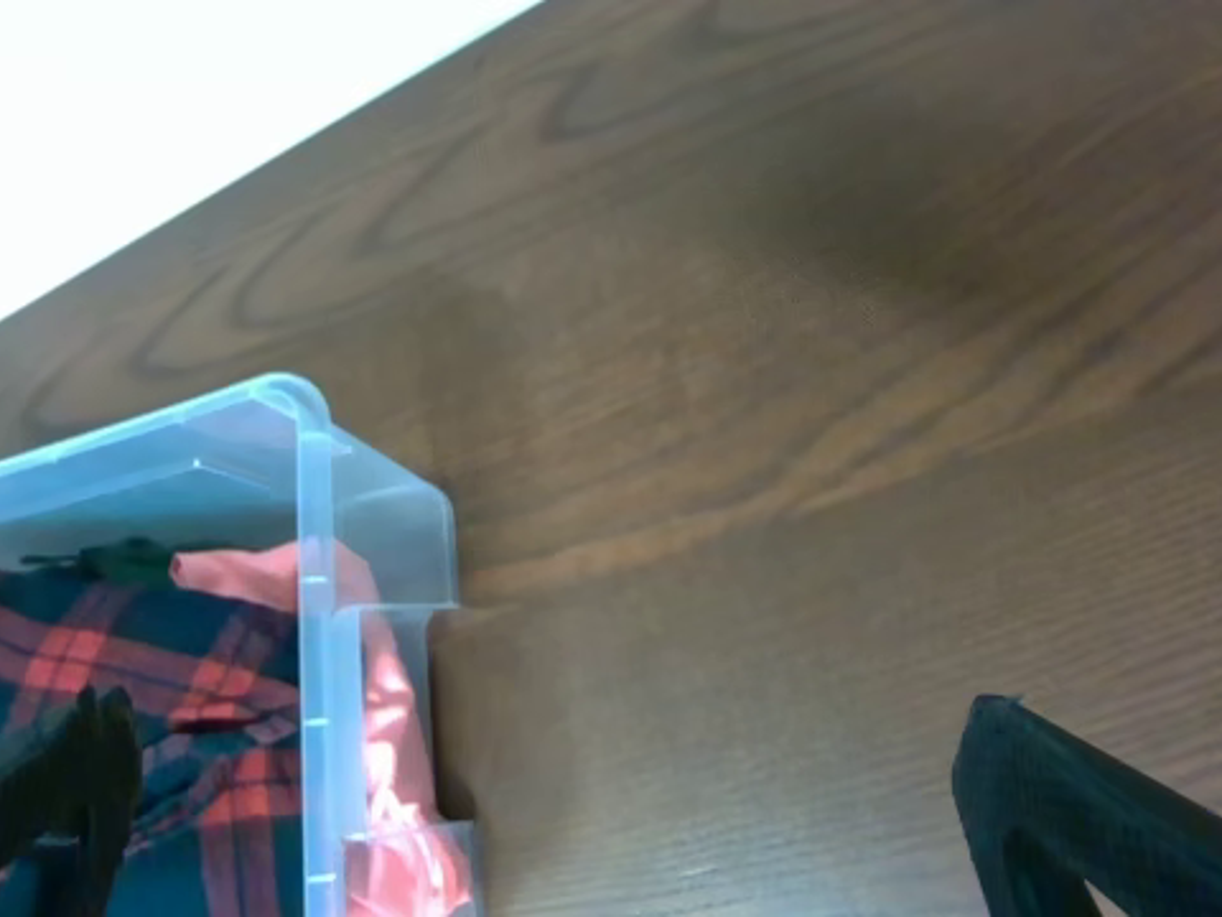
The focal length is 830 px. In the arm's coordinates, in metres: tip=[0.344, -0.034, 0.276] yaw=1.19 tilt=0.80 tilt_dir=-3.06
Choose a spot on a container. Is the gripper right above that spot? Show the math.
Container: at (314, 485)
Spot straight below the gripper: (833, 708)
Offset right in the picture ≈ -0.174 m
Offset up in the picture ≈ 0.083 m
Picture right, in the arm's axes = (cos(yaw), sin(yaw)) = (cos(1.19), sin(1.19)) = (0.372, 0.928)
Picture up, in the arm's axes = (-sin(yaw), cos(yaw)) = (-0.928, 0.372)
Move = offset right × picture right + offset up × picture up = -0.174 × (0.372, 0.928) + 0.083 × (-0.928, 0.372) = (-0.142, -0.131) m
New position = tip + move = (0.344, -0.034) + (-0.142, -0.131) = (0.202, -0.165) m
Distance to move = √((-0.142)² + (-0.131)²) = 0.193 m
Lined up (within 0.02 m)? 0.193 ≥ 0.02, so no
